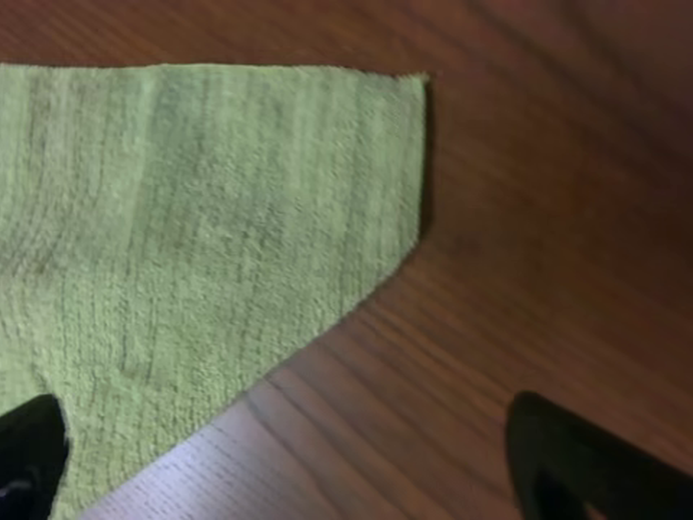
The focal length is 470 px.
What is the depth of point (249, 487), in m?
0.217
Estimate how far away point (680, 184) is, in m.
0.173
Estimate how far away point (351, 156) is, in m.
0.202
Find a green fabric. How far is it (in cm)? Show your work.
Position in the image: (140, 221)
Endpoints: (126, 478), (146, 69)
Apparent size = sqrt((146 - 126)^2 + (478 - 69)^2) = 409 px
Physical size: about 20.2 cm
Distance = focal length * physical size / apparent size = 470 * 20.2 / 409 = 23.2 cm
